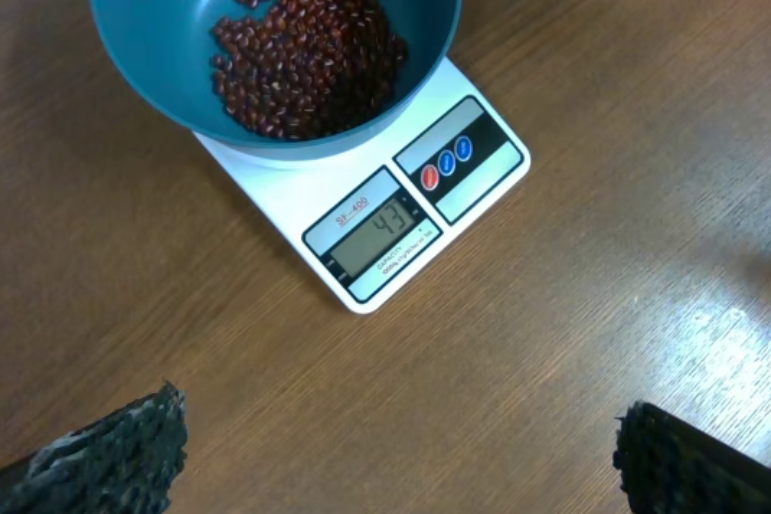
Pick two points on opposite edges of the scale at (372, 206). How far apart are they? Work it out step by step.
Physical span ≈ 15.1 cm
Edge pixels: (279, 229), (458, 71)
Span in the image = sqrt((458 - 279)^2 + (229 - 71)^2) = 239 px
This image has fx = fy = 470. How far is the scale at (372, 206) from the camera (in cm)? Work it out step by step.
Depth = focal length * physical span / span in the image = 470 * 15.1 / 239 = 29.7 cm
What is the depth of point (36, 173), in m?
0.295
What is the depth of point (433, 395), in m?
0.292
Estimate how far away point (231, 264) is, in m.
0.295
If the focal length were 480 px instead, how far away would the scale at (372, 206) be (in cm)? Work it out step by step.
Depth = focal length * physical span / span in the image = 480 * 15.1 / 239 = 30.3 cm
